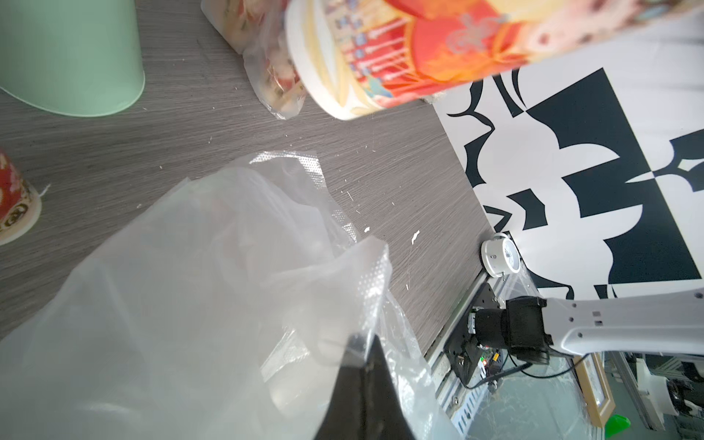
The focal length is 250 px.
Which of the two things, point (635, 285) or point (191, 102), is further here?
point (635, 285)

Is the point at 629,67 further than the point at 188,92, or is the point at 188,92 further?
the point at 629,67

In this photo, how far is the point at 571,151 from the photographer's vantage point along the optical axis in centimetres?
54.2

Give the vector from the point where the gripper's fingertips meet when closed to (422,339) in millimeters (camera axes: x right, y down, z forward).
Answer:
(102, 143, 303)

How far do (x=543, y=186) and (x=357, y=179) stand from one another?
19.26 inches

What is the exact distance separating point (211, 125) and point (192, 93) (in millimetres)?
39

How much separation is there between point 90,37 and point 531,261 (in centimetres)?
87.9

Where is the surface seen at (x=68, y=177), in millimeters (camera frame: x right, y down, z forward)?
(-245, -27, 207)

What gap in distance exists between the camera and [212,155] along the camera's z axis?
0.913 ft

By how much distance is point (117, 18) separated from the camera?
18.1cm

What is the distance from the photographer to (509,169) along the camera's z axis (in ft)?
2.081

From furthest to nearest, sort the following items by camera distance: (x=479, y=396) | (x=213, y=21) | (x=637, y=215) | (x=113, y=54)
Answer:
(x=637, y=215), (x=479, y=396), (x=213, y=21), (x=113, y=54)

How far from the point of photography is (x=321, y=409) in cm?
23.6

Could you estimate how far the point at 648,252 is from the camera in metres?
0.522

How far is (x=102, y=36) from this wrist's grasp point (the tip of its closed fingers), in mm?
269

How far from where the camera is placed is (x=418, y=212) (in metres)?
0.487

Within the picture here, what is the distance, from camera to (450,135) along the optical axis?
0.697 m

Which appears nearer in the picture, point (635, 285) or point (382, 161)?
point (382, 161)

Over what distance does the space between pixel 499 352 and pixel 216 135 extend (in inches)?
23.81

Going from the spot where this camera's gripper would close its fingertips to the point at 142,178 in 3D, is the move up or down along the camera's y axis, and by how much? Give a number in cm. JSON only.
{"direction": "up", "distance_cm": 8.1}

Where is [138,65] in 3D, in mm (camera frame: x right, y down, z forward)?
(-209, -129, 232)

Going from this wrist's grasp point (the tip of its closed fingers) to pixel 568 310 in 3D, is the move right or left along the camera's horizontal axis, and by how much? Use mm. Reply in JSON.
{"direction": "right", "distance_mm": 293}

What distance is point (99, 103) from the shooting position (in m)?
0.220

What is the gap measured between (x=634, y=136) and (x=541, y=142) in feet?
0.483

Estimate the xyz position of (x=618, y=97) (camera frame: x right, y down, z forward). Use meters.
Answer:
(0.493, -0.203, 0.466)

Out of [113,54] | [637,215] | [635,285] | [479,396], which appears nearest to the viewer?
[113,54]

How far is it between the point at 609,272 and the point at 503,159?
0.345 metres
